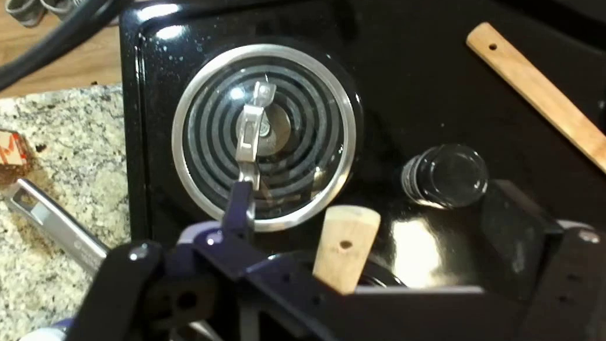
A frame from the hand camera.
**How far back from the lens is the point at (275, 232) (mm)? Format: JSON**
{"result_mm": 409}

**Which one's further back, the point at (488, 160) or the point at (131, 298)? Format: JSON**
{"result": "point at (488, 160)"}

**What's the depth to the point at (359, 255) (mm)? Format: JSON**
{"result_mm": 240}

